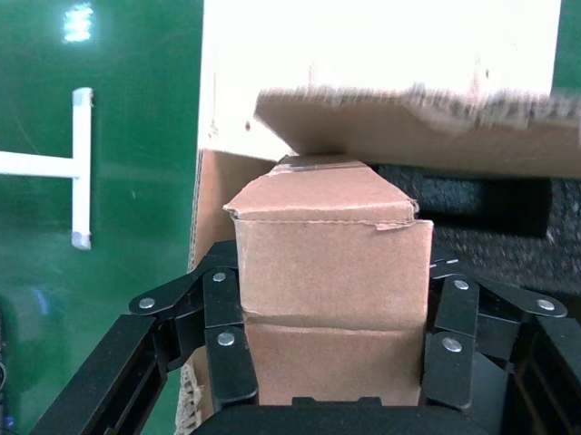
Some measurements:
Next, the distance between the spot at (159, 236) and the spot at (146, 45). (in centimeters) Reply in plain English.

approx 62 cm

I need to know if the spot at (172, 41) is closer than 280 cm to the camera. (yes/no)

Yes

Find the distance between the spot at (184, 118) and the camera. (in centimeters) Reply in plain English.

Estimated at 125 cm.

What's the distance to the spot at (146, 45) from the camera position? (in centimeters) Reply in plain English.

Roughly 126 cm.

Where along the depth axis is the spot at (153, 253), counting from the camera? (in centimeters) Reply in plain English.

The camera is 137 cm from the spot at (153, 253).

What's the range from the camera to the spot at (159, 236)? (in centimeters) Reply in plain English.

Looks like 136 cm.

